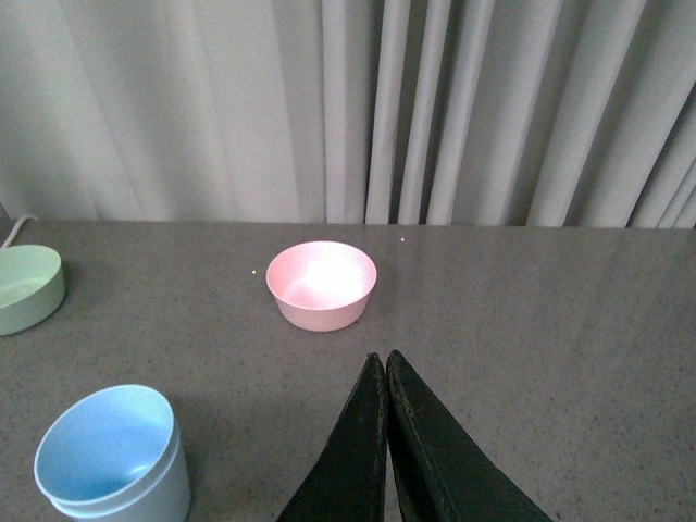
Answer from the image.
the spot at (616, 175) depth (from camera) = 595 mm
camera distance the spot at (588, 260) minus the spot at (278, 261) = 82 mm
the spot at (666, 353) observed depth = 441 mm
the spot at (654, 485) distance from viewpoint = 327 mm
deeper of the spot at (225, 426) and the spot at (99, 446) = The spot at (225, 426)
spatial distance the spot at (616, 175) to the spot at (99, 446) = 667 mm
